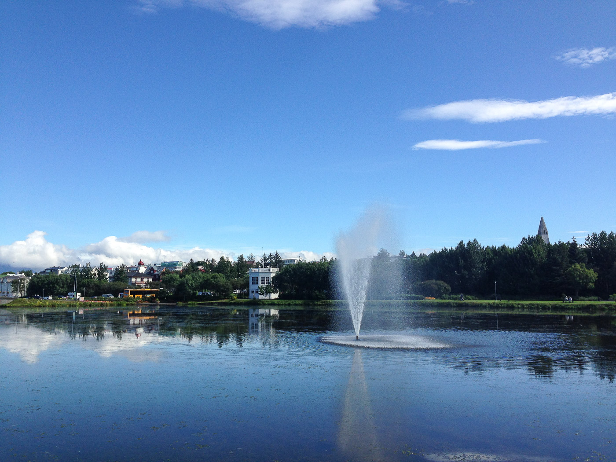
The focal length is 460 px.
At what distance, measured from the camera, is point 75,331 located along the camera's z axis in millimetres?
41969

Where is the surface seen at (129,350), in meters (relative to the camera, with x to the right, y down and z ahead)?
(-11.65, 7.81, 29.95)

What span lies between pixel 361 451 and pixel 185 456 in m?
4.54

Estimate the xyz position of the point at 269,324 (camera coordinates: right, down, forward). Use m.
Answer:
(-4.13, 10.14, 49.88)

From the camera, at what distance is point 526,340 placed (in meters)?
34.2

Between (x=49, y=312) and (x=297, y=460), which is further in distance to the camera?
(x=49, y=312)

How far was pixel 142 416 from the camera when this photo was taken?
1517cm

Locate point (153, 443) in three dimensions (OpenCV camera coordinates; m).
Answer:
(-4.27, 5.89, 12.73)

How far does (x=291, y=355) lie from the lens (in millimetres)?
27750

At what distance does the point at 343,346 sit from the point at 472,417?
650 inches

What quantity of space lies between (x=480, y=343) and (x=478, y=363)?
8.56 m

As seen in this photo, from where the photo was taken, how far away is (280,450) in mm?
12117

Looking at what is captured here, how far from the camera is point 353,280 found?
38188 millimetres

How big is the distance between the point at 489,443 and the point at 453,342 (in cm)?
2150

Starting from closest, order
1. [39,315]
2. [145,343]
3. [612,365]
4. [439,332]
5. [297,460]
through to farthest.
[297,460] → [612,365] → [145,343] → [439,332] → [39,315]

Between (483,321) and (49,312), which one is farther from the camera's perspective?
(49,312)

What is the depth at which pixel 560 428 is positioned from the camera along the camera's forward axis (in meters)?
13.8

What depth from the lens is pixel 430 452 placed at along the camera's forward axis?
469 inches

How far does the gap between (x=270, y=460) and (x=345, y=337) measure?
25490mm

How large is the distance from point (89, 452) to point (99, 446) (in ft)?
1.60

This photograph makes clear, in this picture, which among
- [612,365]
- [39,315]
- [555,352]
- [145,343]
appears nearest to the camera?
[612,365]

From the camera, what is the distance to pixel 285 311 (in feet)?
245

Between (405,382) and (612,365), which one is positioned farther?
(612,365)
